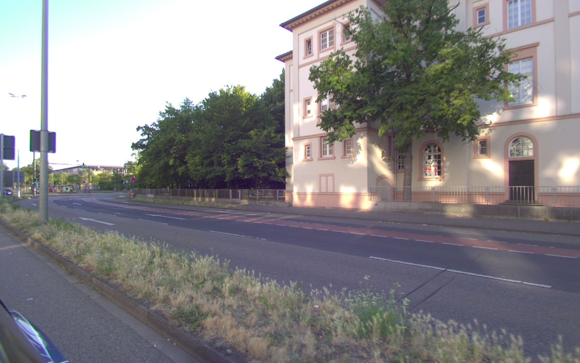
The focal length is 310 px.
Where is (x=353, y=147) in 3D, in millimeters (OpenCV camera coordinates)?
(3826, -1992, 18919)

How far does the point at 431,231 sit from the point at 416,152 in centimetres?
1028

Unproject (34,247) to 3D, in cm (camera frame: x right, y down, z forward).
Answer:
(-621, 155, 745)

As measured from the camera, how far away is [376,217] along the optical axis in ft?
51.2

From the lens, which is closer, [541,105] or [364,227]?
[364,227]

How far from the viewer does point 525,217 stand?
1334 centimetres

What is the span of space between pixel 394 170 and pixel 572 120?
896 cm

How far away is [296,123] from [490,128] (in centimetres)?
1173

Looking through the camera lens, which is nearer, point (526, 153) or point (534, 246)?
point (534, 246)

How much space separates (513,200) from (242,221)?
14.3 metres

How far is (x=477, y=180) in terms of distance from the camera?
59.8ft

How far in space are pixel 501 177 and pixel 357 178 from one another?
779 centimetres

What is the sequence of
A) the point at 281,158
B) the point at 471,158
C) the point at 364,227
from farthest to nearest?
the point at 281,158
the point at 471,158
the point at 364,227

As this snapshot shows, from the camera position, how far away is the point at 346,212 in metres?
18.3

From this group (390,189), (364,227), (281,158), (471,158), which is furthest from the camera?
(281,158)

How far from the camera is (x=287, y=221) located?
48.0ft

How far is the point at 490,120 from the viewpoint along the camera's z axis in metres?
17.9

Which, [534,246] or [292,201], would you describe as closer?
[534,246]

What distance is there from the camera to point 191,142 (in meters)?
32.7

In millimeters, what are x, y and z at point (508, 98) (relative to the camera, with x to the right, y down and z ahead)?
(10174, -3773, 14713)

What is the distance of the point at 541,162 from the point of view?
53.5ft

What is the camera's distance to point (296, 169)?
22.0 meters

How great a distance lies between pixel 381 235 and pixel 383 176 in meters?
10.4
